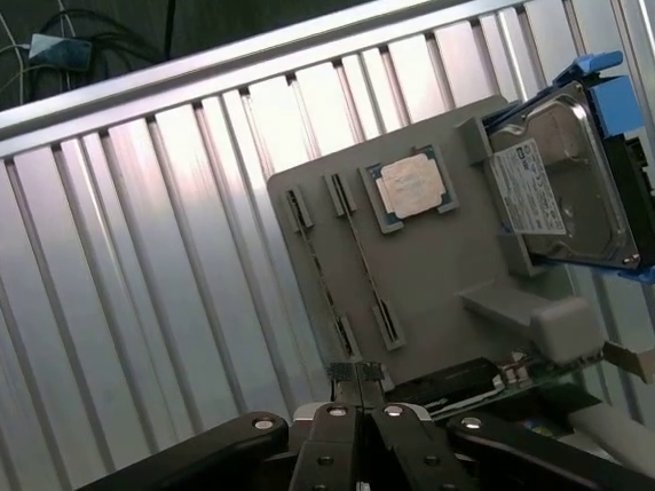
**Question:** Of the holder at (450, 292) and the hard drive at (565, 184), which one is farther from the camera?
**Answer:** the holder

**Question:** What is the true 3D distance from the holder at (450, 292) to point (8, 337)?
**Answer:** 36.4 cm

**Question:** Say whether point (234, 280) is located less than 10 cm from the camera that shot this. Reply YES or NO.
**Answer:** NO

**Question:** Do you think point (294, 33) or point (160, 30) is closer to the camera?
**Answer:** point (294, 33)

